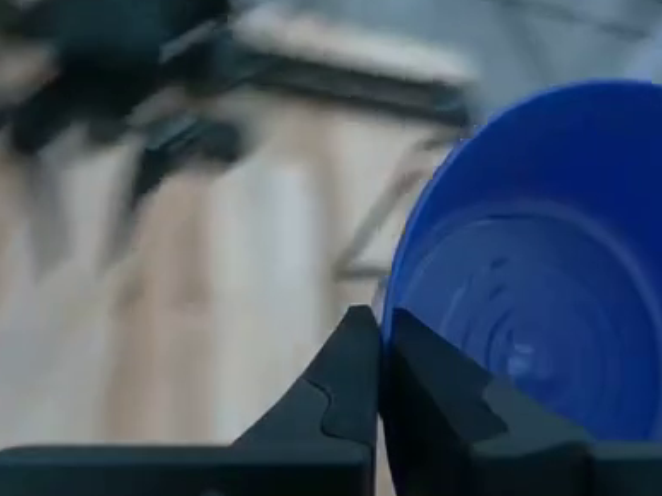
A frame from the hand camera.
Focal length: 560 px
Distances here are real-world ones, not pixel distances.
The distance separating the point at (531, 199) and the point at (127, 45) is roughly 9.6 in.
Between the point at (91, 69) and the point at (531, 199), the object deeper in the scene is the point at (91, 69).
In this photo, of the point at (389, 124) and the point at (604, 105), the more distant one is the point at (389, 124).
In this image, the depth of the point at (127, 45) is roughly 11.7 in.
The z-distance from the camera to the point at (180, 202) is 19.3 in.
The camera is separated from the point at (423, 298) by 5.4 in.
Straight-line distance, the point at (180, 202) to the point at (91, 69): 7.8 in.
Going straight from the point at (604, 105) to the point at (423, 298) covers 2.5 in.
